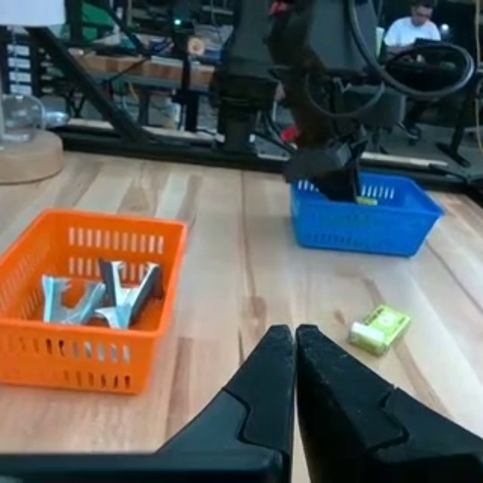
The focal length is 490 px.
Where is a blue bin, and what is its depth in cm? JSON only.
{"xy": [385, 228], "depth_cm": 49.7}
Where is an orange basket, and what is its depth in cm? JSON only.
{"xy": [39, 353], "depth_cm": 28.0}
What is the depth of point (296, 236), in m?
0.529
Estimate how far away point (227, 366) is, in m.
0.336
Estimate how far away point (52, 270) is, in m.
0.385
